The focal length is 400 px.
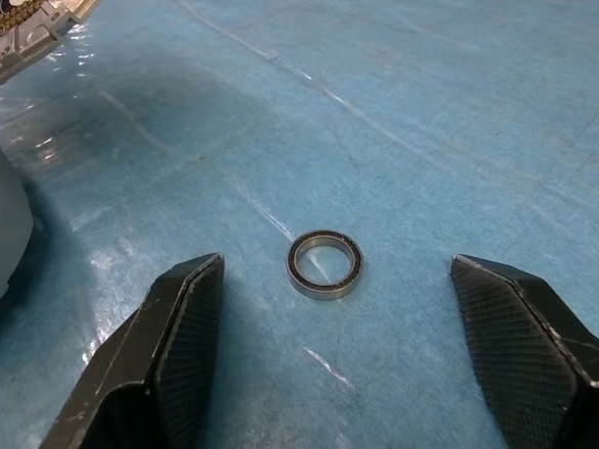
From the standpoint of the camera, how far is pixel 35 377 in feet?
0.304

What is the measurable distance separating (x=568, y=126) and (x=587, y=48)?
6.4cm

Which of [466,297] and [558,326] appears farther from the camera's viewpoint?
[466,297]

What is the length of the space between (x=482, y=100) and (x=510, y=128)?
0.75 inches

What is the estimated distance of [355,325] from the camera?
99mm

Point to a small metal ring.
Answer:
(323, 263)

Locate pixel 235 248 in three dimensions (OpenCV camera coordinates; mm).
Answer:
(-18, 7, 116)

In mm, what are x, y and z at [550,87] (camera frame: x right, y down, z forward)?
(102, -56, 166)

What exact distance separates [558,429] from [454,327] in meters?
0.036

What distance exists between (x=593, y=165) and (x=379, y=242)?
8.0 centimetres

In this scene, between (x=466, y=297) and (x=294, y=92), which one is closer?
(x=466, y=297)

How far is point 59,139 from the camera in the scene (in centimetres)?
15.2

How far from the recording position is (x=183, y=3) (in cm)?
23.7

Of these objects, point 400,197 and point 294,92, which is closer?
point 400,197

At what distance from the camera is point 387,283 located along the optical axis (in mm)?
106

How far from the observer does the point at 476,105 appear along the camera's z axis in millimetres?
160

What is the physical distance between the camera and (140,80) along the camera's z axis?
17.9 cm

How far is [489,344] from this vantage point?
84 mm
